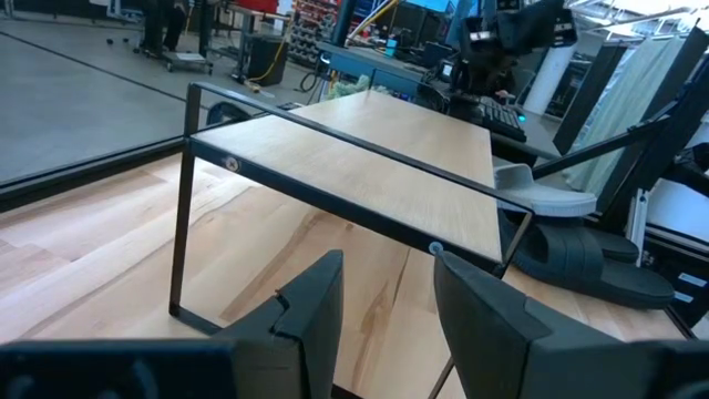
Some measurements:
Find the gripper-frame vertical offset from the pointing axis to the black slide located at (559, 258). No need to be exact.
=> 7 inches down
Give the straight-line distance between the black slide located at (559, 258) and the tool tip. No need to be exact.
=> roughly 17 inches
